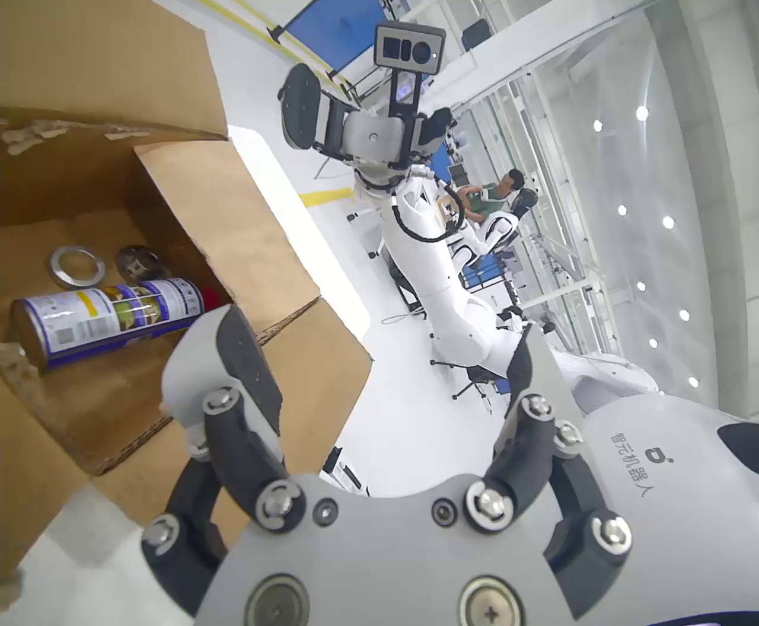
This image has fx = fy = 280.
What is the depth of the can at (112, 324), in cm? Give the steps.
Real size ≈ 5.8 cm
Edge pixels: (103, 289), (119, 347)
Size in pixels = √((119 − 103)² + (347 − 289)²) = 60 px
Depth = focal length × real size / size in pixels = 280 × 5.8 / 60 = 27.1 cm
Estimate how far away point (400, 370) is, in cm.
241.2
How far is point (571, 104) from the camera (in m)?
6.214
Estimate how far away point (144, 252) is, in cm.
34.8
